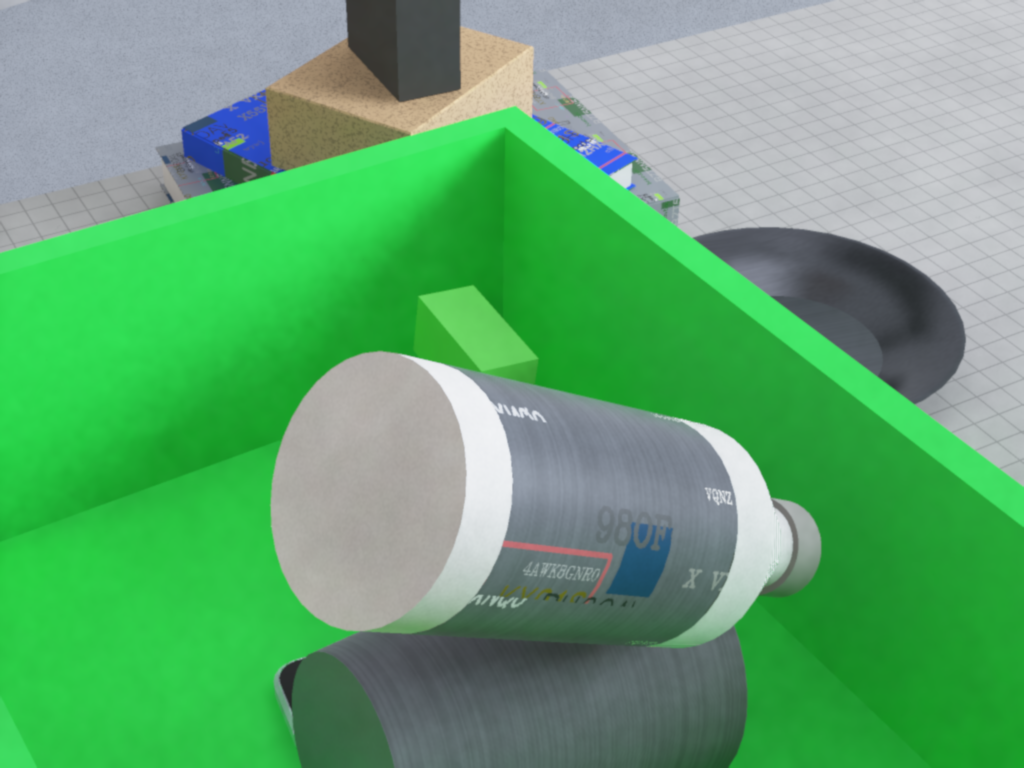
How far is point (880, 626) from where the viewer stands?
1.820 feet

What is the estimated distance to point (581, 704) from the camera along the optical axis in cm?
46.6

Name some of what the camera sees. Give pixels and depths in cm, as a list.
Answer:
- block [471, 336]: 59.5 cm

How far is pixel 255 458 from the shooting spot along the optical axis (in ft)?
2.233

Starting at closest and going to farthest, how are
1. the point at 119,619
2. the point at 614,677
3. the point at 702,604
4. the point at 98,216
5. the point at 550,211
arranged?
1. the point at 702,604
2. the point at 614,677
3. the point at 119,619
4. the point at 550,211
5. the point at 98,216

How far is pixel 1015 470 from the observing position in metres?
0.686

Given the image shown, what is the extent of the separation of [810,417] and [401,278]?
20.2cm

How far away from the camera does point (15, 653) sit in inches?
23.29

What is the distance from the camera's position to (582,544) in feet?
1.265

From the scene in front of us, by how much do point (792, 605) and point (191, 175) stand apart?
0.393m

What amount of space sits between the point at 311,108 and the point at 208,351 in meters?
0.168

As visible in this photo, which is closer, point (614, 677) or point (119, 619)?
point (614, 677)

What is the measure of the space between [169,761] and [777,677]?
214 mm

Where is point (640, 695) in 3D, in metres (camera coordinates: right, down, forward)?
(0.037, 0.090, 0.475)

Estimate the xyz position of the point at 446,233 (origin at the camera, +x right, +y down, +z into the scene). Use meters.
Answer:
(-0.027, -0.062, 0.680)

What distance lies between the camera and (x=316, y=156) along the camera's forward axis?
2.557 feet

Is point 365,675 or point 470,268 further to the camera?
point 470,268

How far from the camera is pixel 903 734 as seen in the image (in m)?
0.563
